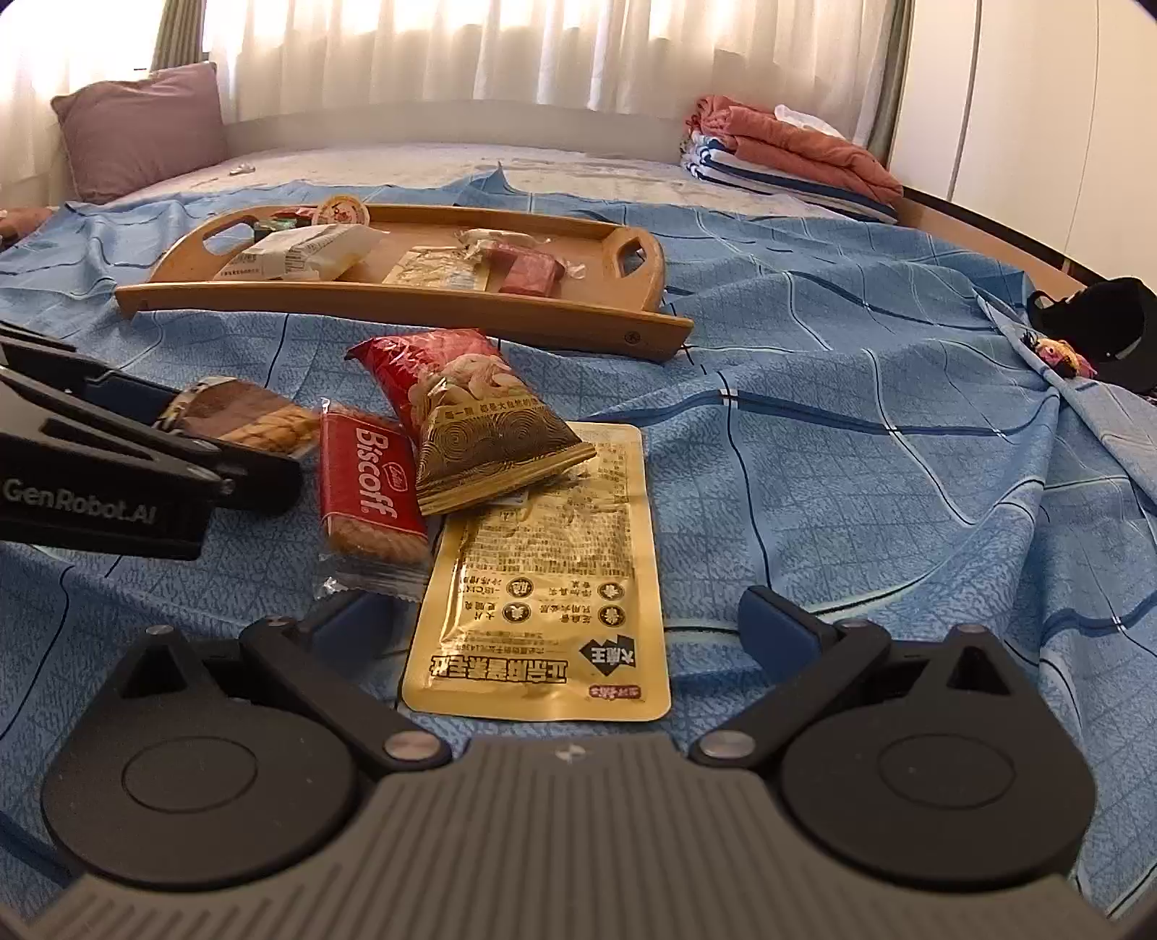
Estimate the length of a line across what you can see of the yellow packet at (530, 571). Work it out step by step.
True size ≈ 6.3 cm
Edges: (433, 571), (656, 571)
Size in the image = 656 − 433 = 223 px
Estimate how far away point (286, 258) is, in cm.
27.2
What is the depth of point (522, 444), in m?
0.178
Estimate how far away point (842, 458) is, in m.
0.224
